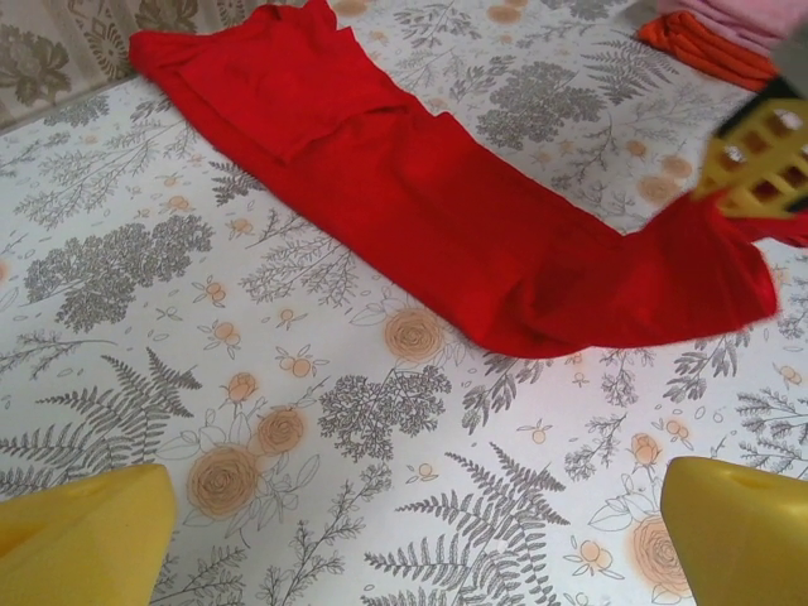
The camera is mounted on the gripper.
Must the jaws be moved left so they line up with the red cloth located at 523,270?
no
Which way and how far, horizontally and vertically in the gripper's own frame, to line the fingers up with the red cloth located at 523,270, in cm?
8.1 centimeters to the right / 6.4 centimeters down
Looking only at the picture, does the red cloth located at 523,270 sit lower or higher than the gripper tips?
higher
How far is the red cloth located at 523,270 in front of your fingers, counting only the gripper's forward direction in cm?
26.6 centimeters
